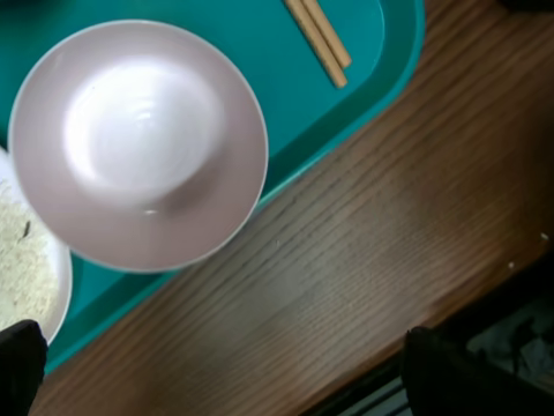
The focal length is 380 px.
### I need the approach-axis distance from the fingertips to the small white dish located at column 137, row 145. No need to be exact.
14 centimeters

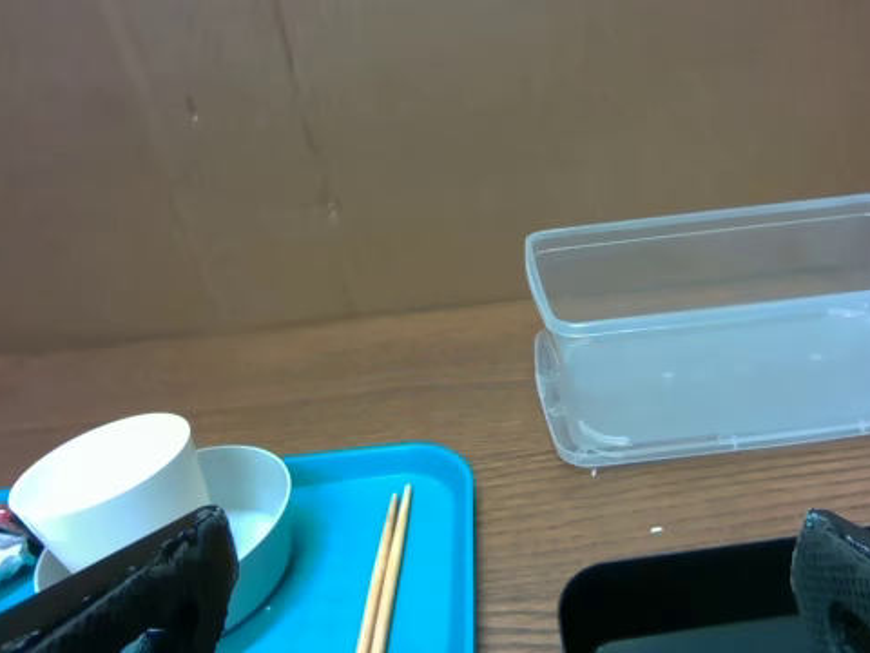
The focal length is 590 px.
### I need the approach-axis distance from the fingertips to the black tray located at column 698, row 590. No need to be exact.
12 centimeters

